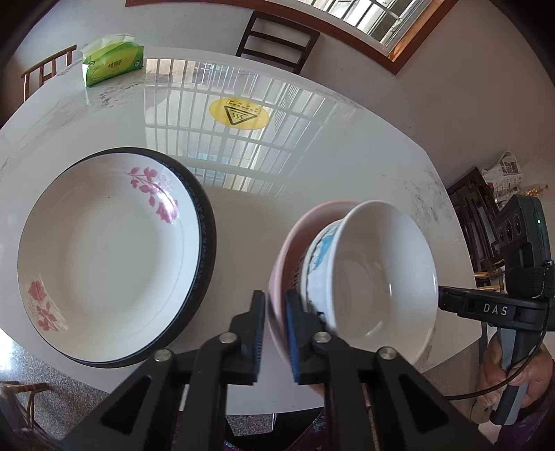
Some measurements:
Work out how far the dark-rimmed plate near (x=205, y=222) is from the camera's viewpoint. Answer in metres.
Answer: That's 0.155 m.
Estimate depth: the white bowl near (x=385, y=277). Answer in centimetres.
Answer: I'd estimate 15.6 cm.
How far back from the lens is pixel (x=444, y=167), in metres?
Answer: That's 1.406 m.
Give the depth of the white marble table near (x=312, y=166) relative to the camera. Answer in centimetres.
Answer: Close to 28.9 cm.
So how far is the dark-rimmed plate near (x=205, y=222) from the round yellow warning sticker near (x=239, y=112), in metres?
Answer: Looks like 0.231 m.
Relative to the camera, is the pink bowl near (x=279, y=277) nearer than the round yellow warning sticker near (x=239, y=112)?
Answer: yes
